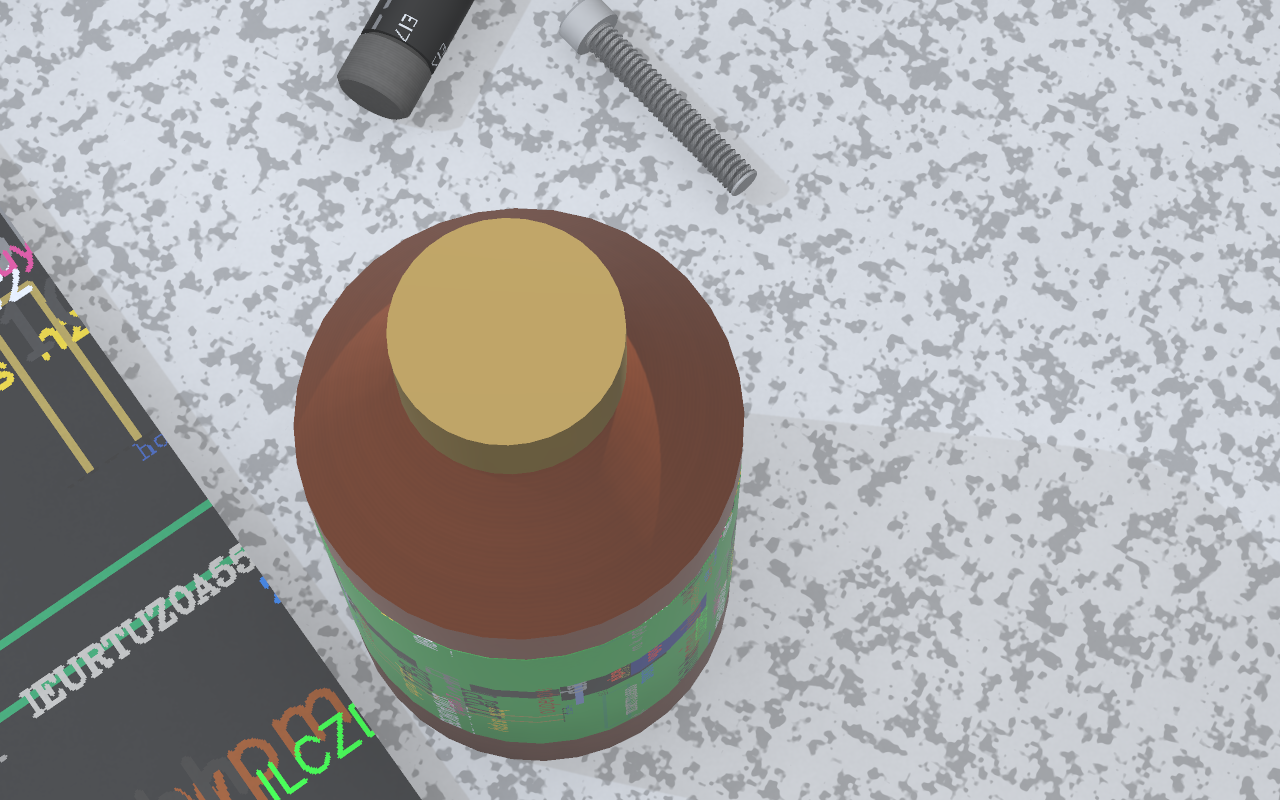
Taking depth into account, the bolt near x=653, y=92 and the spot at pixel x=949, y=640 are 0.105 m apart.
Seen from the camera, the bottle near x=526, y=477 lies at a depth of 0.402 m.
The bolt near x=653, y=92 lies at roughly 0.528 m from the camera.
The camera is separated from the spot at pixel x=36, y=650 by 0.494 m.
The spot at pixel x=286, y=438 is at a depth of 0.517 m.
